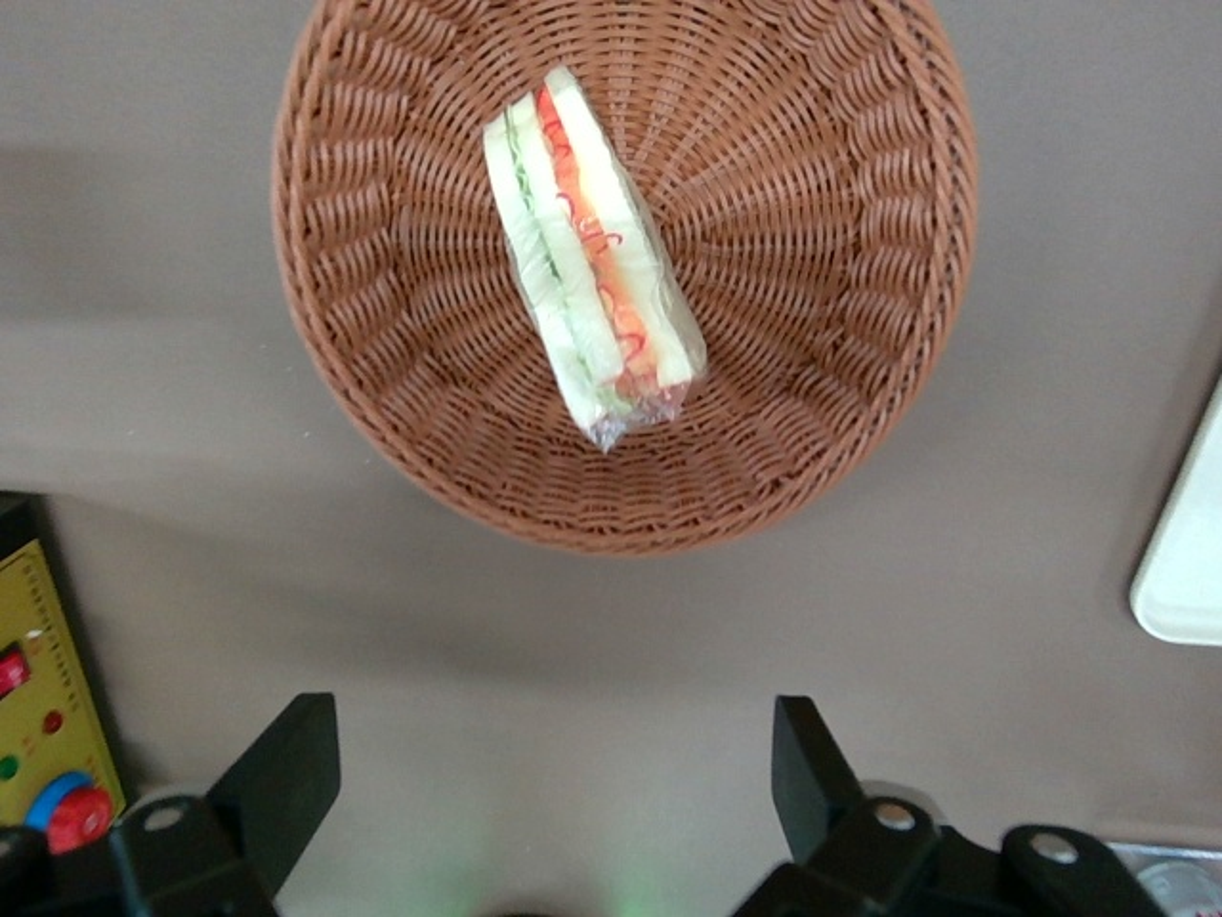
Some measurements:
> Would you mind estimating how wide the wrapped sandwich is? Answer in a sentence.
Side to side, the width of the wrapped sandwich is about 5.5 cm.
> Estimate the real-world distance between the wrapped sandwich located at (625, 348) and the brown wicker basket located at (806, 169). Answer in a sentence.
Going straight from the wrapped sandwich located at (625, 348) to the brown wicker basket located at (806, 169) covers 14.2 cm.
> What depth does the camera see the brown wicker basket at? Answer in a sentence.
From the look of it, the brown wicker basket is 33.1 cm from the camera.
